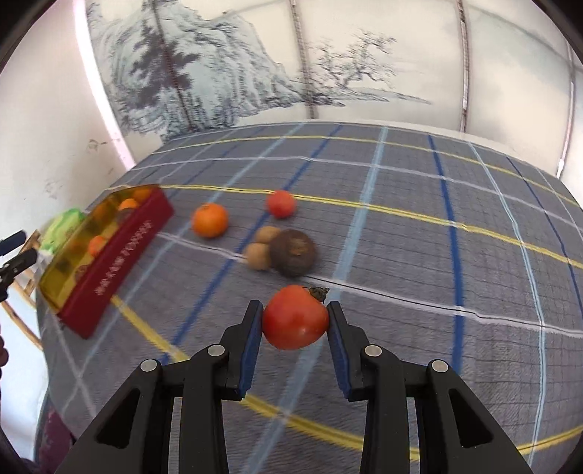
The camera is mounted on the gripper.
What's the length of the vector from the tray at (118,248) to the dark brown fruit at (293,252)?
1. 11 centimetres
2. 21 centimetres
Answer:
2. 21 centimetres
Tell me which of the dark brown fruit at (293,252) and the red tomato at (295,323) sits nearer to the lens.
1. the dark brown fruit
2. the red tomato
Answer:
2. the red tomato
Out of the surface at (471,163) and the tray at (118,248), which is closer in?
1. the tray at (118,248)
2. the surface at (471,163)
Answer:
1. the tray at (118,248)
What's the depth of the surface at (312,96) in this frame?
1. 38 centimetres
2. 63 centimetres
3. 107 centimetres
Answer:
2. 63 centimetres
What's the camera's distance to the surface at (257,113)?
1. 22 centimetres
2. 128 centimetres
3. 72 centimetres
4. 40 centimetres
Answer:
3. 72 centimetres
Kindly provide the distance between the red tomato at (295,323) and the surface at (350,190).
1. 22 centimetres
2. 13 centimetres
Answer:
1. 22 centimetres
